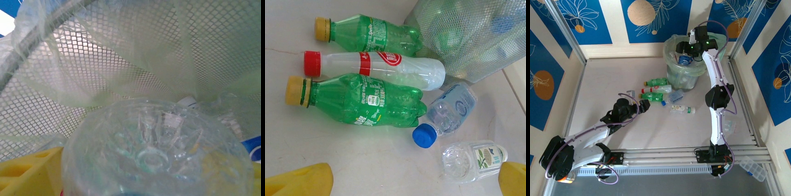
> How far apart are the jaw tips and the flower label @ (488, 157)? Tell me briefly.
I estimate 22 cm.
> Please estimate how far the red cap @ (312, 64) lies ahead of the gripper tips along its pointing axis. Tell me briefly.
About 14 cm along the axis.
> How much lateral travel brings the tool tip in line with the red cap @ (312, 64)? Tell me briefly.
Close to 12 cm to the left.
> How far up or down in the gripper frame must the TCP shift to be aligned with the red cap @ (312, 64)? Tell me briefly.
It's 2 cm up.
